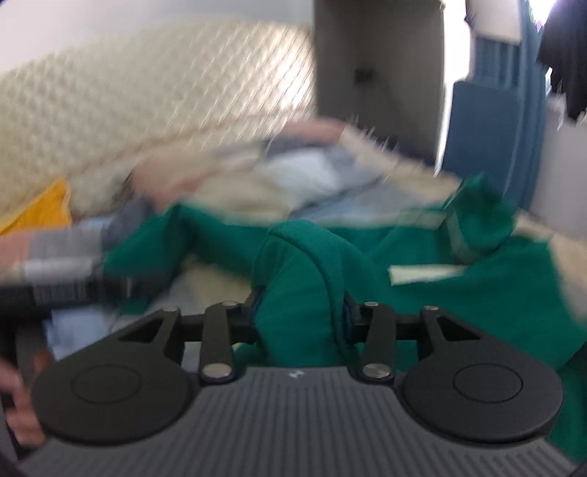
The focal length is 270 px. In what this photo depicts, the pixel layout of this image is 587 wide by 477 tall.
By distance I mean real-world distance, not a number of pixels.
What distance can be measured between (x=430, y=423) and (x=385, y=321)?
4.3 cm

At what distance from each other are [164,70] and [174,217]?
518 millimetres

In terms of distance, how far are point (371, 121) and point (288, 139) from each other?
804mm

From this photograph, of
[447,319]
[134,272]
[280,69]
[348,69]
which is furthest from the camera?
[348,69]

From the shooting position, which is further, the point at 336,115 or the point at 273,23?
the point at 336,115

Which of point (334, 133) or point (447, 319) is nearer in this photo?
point (447, 319)

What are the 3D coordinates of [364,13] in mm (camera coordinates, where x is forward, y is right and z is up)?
(1068, 355, 1125)

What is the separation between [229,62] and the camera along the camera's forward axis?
2.415 feet

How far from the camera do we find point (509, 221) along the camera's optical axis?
41.0 centimetres

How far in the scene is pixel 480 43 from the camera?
1302 mm

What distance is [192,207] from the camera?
381 mm

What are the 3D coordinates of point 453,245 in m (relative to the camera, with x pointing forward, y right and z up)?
(0.399, 0.261, -0.028)

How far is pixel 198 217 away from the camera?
0.38 meters

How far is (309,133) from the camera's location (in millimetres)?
753

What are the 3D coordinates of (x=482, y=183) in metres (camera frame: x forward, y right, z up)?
(0.485, 0.403, 0.097)

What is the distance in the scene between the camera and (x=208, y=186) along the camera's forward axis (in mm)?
499

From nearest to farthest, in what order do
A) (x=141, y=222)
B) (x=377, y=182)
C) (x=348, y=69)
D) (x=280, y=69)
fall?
(x=141, y=222)
(x=377, y=182)
(x=280, y=69)
(x=348, y=69)

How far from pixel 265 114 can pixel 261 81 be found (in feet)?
0.41

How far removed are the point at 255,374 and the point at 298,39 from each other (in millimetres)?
1122

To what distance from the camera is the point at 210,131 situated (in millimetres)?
786

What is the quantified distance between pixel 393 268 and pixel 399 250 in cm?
4.9

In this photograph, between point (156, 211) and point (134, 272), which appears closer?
point (134, 272)

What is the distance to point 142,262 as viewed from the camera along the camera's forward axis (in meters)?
0.36
